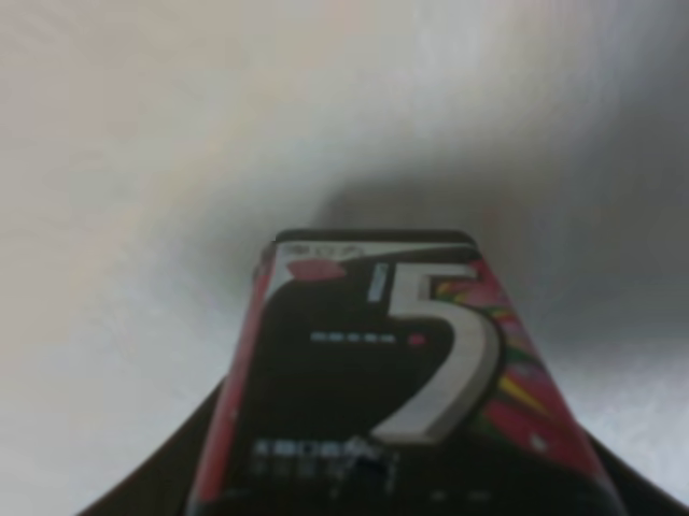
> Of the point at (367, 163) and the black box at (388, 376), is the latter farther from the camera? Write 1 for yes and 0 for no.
0
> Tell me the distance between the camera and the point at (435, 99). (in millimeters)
119
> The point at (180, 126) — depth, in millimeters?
123
